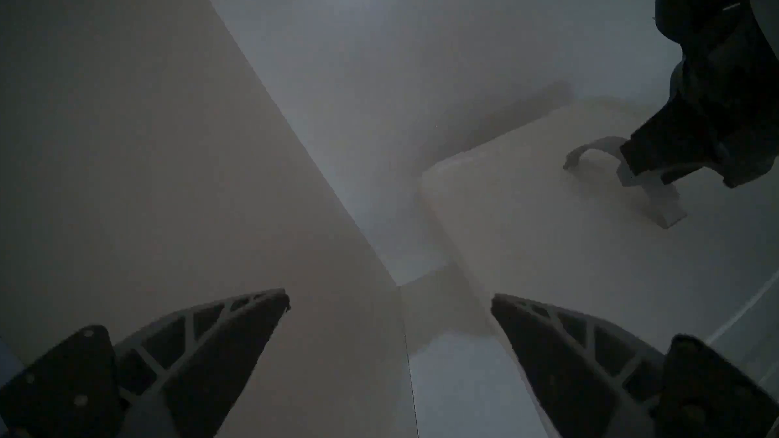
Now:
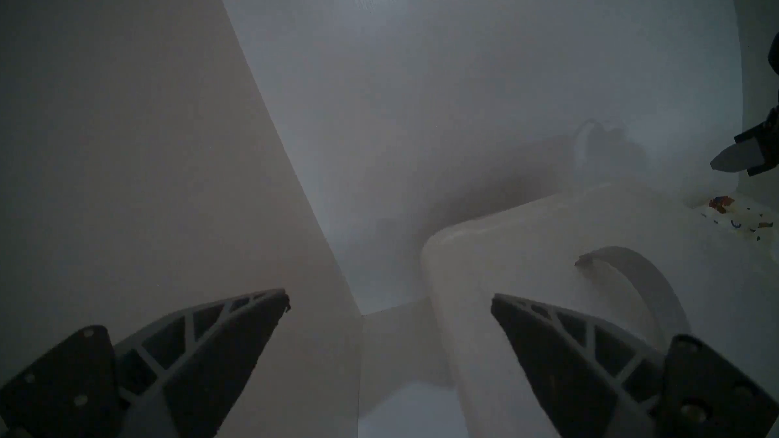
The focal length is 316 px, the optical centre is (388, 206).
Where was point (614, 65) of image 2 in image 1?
[596, 6]
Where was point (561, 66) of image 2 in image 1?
[545, 16]
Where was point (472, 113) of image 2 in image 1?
[469, 75]
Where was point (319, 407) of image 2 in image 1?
[373, 365]
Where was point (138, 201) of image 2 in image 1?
[192, 195]
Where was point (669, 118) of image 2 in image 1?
[660, 49]
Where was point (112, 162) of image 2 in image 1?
[164, 165]
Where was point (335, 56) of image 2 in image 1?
[332, 47]
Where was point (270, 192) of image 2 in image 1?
[297, 181]
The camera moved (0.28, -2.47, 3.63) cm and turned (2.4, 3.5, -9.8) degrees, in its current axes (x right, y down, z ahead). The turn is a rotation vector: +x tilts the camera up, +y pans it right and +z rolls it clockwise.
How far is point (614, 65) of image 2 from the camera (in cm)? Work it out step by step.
In image 1: (596, 6)
Lens distortion: too large to triangulate
Estimated depth ≈ 48.9 cm
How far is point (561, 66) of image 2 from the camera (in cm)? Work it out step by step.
In image 1: (545, 16)
Lens distortion: too large to triangulate
Estimated depth ≈ 48.8 cm
